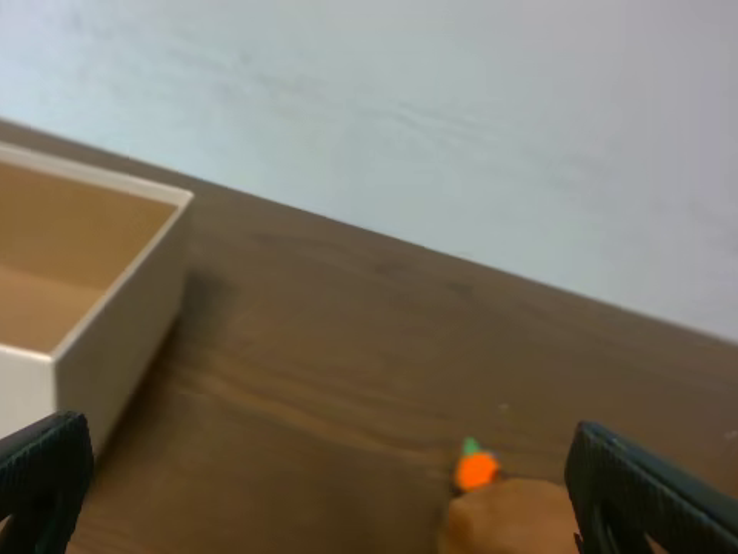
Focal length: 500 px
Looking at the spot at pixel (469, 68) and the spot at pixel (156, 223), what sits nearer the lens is the spot at pixel (156, 223).
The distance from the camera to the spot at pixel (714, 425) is 19 inches.
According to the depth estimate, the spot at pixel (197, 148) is 24 inches from the camera.
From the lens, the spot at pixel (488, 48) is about 20 inches away.
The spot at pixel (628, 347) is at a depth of 22 inches.
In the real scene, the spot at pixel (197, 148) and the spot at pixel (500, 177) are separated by 14 inches, point to point.
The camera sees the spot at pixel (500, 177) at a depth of 23 inches.
